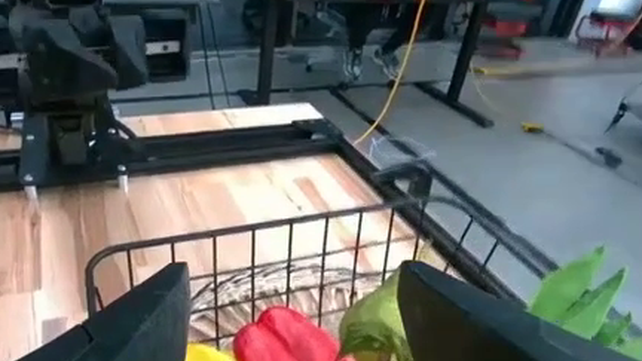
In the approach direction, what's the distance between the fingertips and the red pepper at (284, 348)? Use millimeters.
148
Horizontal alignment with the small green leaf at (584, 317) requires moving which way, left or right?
right
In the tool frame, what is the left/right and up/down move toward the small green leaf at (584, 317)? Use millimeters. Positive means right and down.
[178, 107]
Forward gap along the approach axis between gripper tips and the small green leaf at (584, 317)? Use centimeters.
14.0
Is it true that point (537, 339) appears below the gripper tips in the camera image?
yes
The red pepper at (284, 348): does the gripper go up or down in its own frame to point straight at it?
down
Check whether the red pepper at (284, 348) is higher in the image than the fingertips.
no
